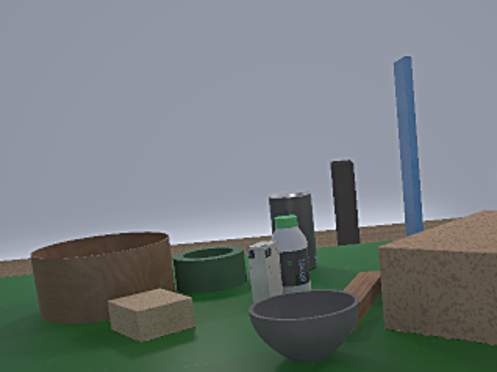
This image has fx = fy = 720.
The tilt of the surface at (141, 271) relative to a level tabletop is 90°.
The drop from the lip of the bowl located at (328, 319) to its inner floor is 50 mm.
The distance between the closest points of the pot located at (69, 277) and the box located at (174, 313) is 40 mm.
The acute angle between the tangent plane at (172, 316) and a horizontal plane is 90°.
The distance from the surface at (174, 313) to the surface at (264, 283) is 125 mm.
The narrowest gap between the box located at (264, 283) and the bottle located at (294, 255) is 13 mm.
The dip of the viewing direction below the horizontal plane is 5°.
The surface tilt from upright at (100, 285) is 1°.
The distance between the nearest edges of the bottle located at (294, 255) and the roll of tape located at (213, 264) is 83 mm.
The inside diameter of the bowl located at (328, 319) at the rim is 101 mm.
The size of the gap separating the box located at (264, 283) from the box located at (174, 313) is 89 mm.
